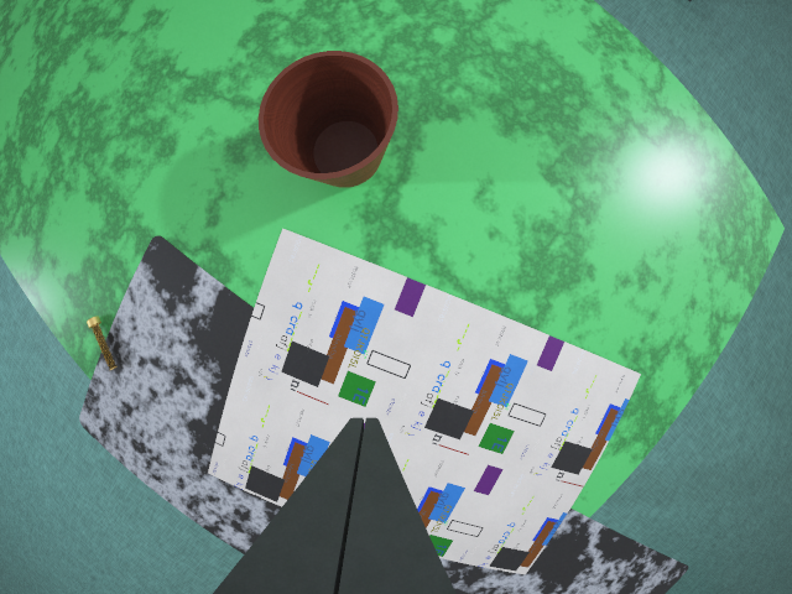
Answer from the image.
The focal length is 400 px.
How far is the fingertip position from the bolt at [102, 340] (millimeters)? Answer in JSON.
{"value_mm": 280}
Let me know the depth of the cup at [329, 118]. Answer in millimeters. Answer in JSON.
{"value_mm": 247}
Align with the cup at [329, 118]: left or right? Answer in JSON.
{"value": "left"}
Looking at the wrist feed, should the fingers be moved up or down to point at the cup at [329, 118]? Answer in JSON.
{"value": "up"}
